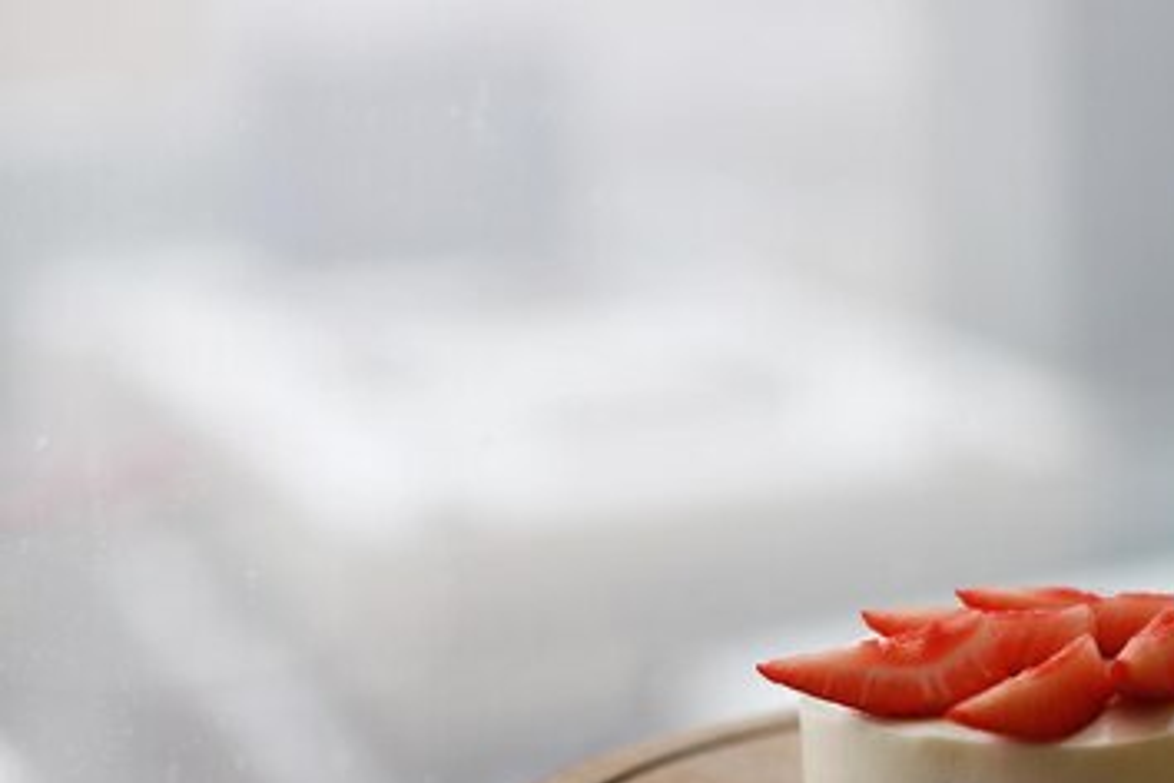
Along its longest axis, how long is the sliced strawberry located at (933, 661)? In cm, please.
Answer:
6.5
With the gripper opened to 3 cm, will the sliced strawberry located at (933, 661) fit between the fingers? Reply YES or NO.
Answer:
YES.
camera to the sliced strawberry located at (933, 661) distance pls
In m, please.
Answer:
0.777
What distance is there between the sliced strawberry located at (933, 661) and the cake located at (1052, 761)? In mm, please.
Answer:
35
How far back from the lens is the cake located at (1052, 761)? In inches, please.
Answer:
29.9
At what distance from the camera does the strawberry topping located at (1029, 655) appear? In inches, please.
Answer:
31.0
